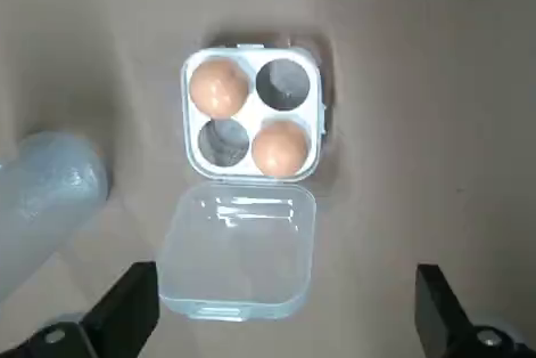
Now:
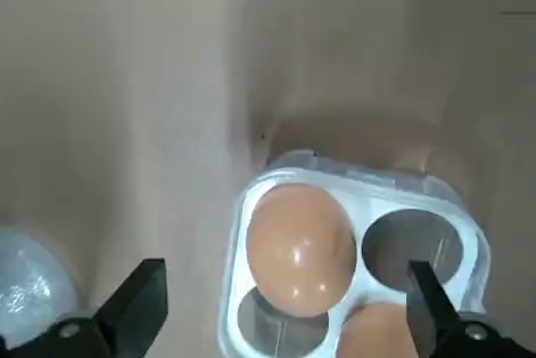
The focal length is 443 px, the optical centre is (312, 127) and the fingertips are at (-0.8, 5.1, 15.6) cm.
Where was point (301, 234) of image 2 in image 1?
[214, 78]
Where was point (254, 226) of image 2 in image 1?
[191, 81]
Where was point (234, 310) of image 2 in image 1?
[195, 140]
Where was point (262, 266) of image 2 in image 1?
[197, 97]
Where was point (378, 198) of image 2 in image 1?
[255, 55]
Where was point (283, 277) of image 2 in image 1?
[208, 100]
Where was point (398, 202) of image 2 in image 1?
[269, 57]
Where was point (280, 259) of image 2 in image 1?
[205, 92]
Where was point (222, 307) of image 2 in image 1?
[187, 138]
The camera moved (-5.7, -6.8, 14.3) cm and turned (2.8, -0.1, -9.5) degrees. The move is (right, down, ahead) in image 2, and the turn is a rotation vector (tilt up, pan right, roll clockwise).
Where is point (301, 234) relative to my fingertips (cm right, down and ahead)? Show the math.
Match in image 1: (214, 78)
Lens distortion: small
Without the rotation = (214, 78) rotated by (-2.8, 0.1, 9.5) degrees = (223, 84)
Shift in y = 84 - 234 = -150 px
Pixels from centre = 84 - 127 = -43 px
Depth = (focal length * move down - pixels from centre * move ahead) / shift = (443 * (-6.8) - (-43) * 14.3) / (-150) = (-3012.4 - (-614.9)) / (-150) = -2397.5 / (-150) = 16.0 cm
Right of the camera = (x - centre x) * depth / focal length = (301 - 312) * 16.0 / 443 = -0.4 cm
Down from the camera = (y - centre y) * depth / focal length = (234 - 127) * 16.0 / 443 = 3.9 cm
From the fingertips = (right, down, depth) - fingertips = (-0.4, 3.9, 16.0) - (-0.8, 5.1, 15.6) = (0.4, -1.2, 0.4) cm
If I closed now, would that point be between the fingertips? maybe
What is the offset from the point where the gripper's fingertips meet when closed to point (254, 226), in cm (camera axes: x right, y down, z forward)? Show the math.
Match in image 1: (191, 81)
Lens distortion: small
Without the rotation = (191, 81) rotated by (-2.8, 0.1, 9.5) degrees = (200, 84)
Shift in y = 84 - 226 = -142 px
Pixels from centre = 84 - 127 = -43 px
Depth = (focal length * move down - pixels from centre * move ahead) / shift = (443 * (-6.8) - (-43) * 14.3) / (-142) = (-3012.4 - (-614.9)) / (-142) = -2397.5 / (-142) = 16.9 cm
Right of the camera = (x - centre x) * depth / focal length = (254 - 312) * 16.9 / 443 = -2.2 cm
Down from the camera = (y - centre y) * depth / focal length = (226 - 127) * 16.9 / 443 = 3.8 cm
From the fingertips = (right, down, depth) - fingertips = (-2.2, 3.8, 16.9) - (-0.8, 5.1, 15.6) = (-1.4, -1.3, 1.3) cm
If I closed now, would that point be between the fingertips? maybe
